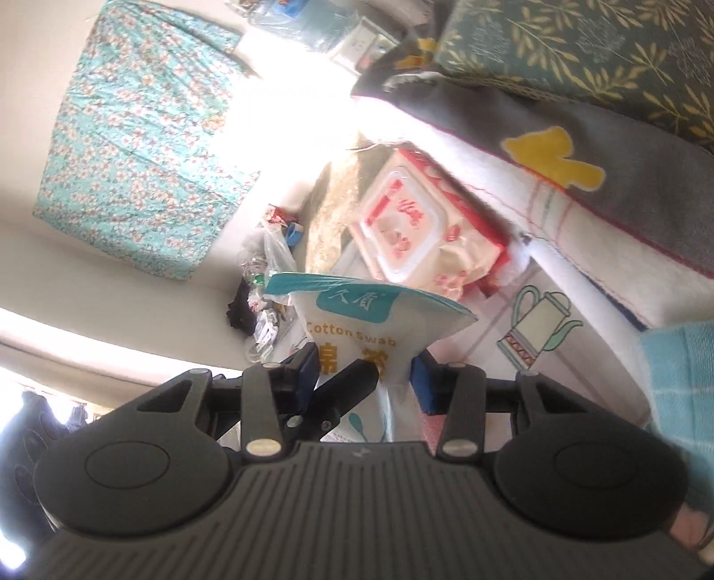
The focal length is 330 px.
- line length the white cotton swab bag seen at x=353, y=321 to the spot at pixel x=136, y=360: 1.54 m
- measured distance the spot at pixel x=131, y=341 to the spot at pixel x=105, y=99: 1.12 m
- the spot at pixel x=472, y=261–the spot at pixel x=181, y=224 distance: 1.66 m
